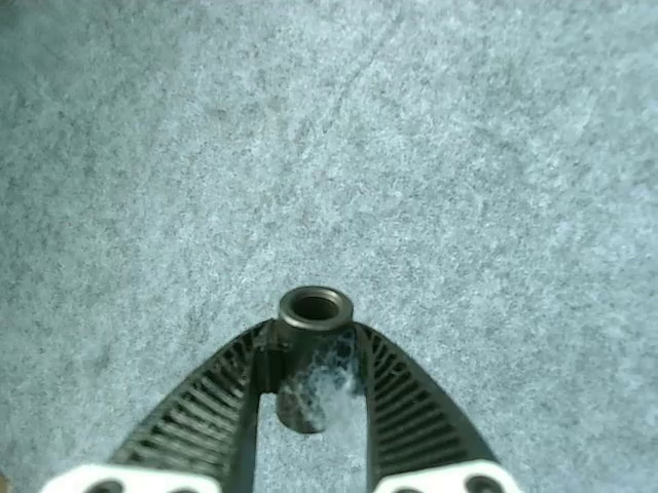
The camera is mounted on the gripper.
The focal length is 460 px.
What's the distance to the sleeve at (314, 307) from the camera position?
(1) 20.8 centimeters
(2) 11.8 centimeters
(2) 11.8 centimeters
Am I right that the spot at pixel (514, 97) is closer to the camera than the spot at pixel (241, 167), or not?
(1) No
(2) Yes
(2) Yes
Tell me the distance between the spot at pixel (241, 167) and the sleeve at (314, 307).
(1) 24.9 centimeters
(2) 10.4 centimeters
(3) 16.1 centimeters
(2) 10.4 centimeters
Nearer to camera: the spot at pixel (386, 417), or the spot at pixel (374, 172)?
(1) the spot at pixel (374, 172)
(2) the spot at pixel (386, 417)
(2) the spot at pixel (386, 417)
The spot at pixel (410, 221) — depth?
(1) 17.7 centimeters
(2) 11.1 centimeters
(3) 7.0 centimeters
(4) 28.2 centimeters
(1) 17.7 centimeters
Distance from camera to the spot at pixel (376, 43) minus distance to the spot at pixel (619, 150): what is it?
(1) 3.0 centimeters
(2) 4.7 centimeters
(1) 3.0 centimeters
